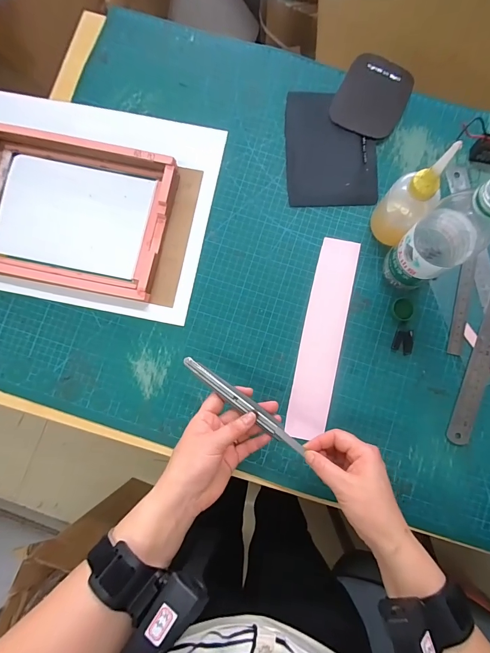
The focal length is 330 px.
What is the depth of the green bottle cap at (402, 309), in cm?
45.2
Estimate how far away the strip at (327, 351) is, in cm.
45.2
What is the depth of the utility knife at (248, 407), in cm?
37.5
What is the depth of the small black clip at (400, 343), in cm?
45.1
